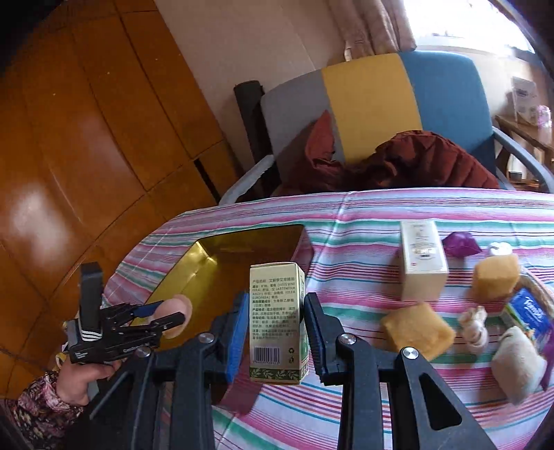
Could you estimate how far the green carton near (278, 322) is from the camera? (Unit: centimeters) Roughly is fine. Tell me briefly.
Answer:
11 centimeters or so.
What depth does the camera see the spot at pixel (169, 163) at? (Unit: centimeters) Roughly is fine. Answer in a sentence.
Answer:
It's roughly 106 centimeters from the lens.
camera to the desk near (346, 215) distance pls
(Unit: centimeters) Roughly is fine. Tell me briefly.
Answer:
39 centimeters.
